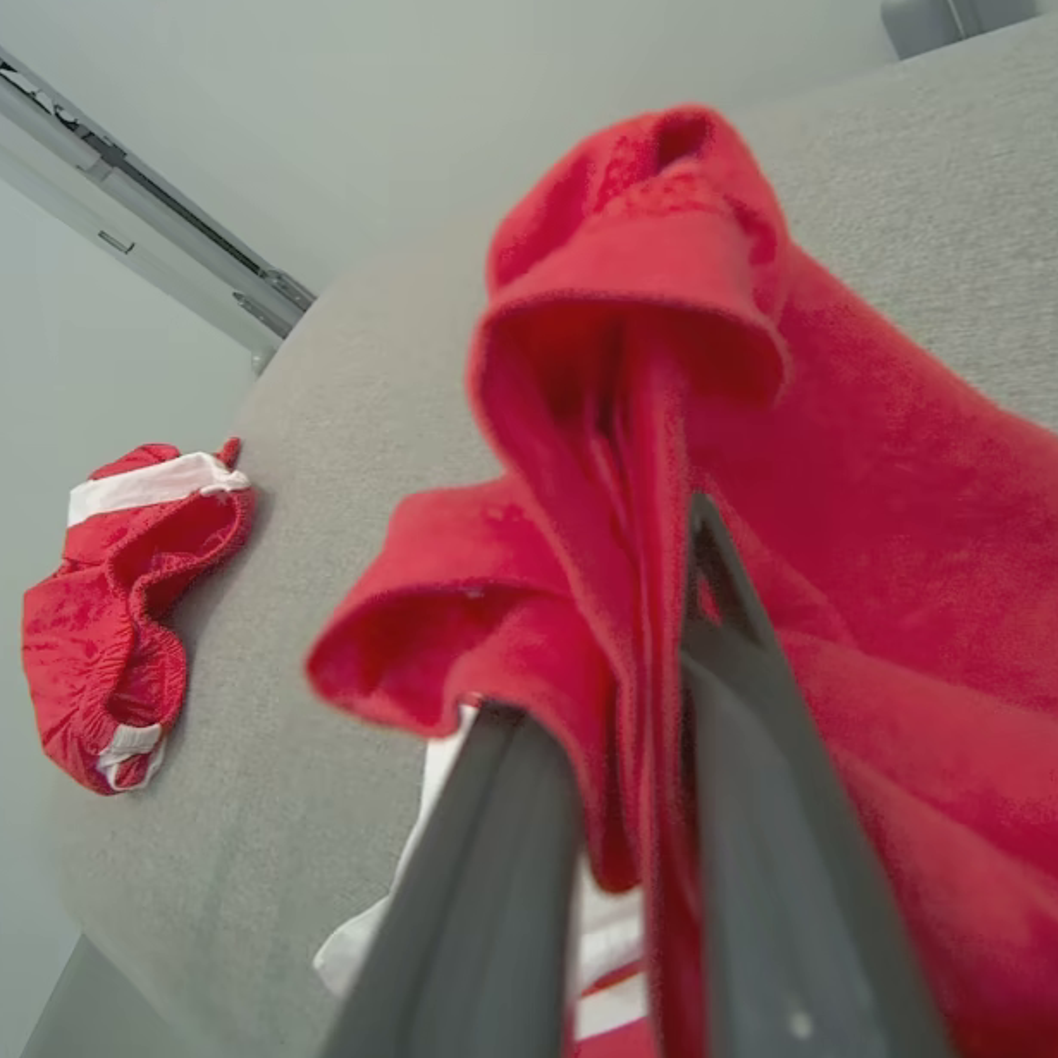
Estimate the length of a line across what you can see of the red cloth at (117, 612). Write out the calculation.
Real span ≈ 15.6 cm
Edge pixels: (58, 764), (161, 502)
Apparent span = sqrt((161 - 58)^2 + (764 - 502)^2) = 282 px
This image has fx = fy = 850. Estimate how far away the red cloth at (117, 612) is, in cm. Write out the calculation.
Distance from the camera = focal length * real span / apparent span = 850 * 15.6 / 282 = 47.0 cm
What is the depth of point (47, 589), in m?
0.517
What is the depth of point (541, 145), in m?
0.932
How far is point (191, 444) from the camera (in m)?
1.041
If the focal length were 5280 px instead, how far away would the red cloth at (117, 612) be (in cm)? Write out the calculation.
Distance from the camera = focal length * real span / apparent span = 5280 * 15.6 / 282 = 292.1 cm
